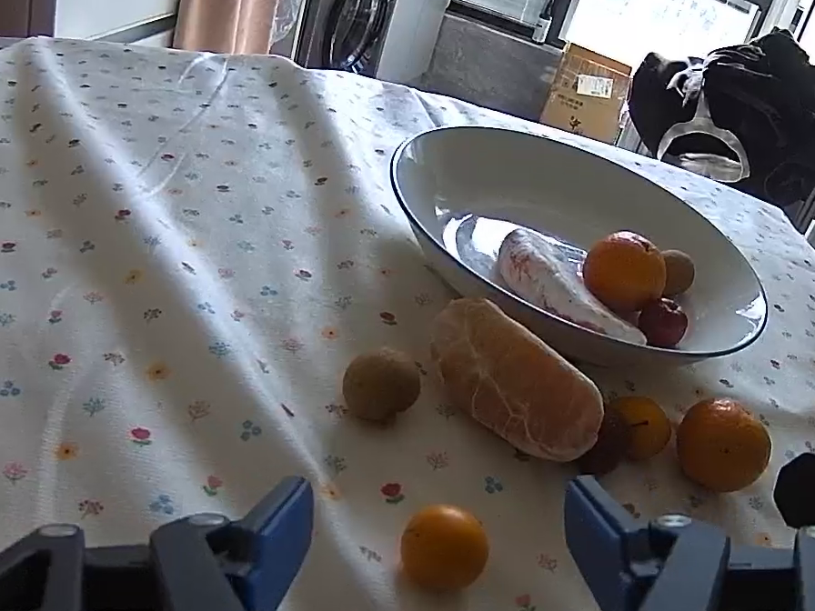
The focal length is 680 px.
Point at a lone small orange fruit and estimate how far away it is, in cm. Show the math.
Pixel: (444, 545)
Opposite edges: (399, 547), (489, 551)
Size in the image = √((489 − 399)² + (551 − 547)²) = 90 px
Actual size ≈ 2.6 cm
Distance from the camera = focal length × actual size ÷ size in the image = 680 × 2.6 ÷ 90 = 19.6 cm
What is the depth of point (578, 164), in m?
0.413
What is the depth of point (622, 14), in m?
2.604
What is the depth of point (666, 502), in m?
0.246
